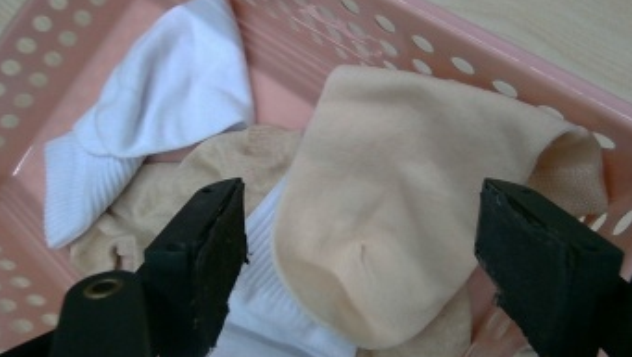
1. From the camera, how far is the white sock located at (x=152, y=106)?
21.5 centimeters.
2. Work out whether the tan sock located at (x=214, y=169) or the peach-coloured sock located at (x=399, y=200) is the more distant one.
The tan sock.
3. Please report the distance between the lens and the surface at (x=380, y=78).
14.2 centimeters.
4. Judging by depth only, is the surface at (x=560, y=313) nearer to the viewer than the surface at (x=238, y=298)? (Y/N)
Y.
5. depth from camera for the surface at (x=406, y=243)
15.5 centimeters.
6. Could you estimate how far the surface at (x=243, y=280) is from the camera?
17.3 centimeters.
